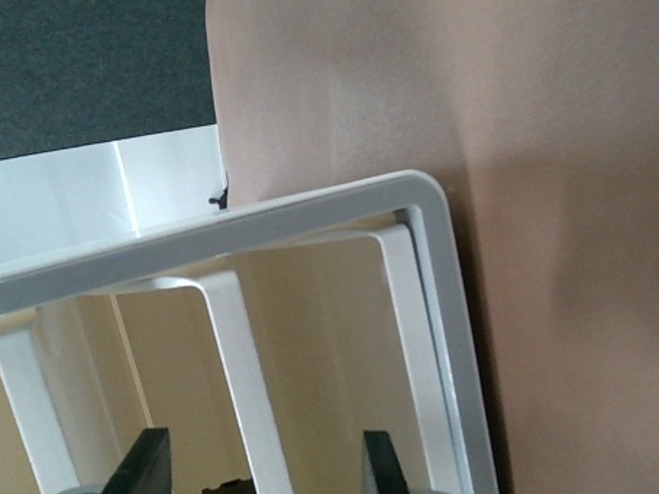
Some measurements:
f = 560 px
Operator: the depth at the point at (532, 322)?
Robot: 19.0 cm
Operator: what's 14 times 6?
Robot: 14 times 6 is 84.
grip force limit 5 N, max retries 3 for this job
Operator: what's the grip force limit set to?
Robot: The grip force limit is 5 N.
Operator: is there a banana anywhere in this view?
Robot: No, there's no banana in view.
Operator: I need to know which of the point at (556, 472) and the point at (346, 118) is farther from the camera.
Robot: the point at (346, 118)
Operator: Estimate how far from the lens the white bar @ (244, 390) is.
Robot: 18.4 cm
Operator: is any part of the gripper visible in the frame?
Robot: Yes, at the bottom edge.
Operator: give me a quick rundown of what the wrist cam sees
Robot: A pale grey or white frame with rounded corners and several bars runs across the lower left, with beige surfaces behind it. A plain pinkish-tan surface fills the right side, and there's a dark textured area above a white panel at top left. Two dark gripper fingers poke in at the bottom.
